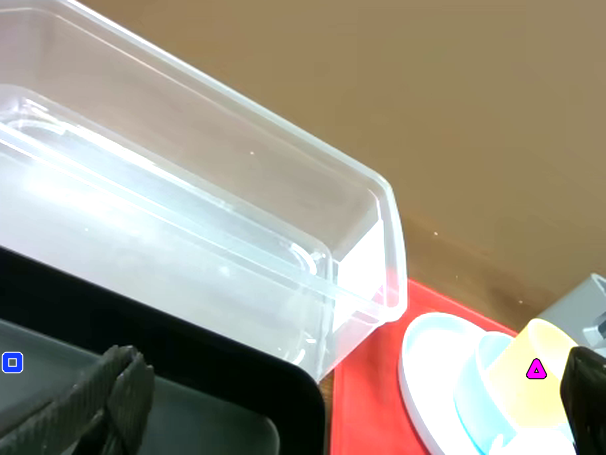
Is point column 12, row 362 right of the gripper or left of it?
That's left.
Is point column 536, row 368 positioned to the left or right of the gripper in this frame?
Right.
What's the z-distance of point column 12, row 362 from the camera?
Around 0.21 m.
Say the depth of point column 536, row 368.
About 0.31 m from the camera.
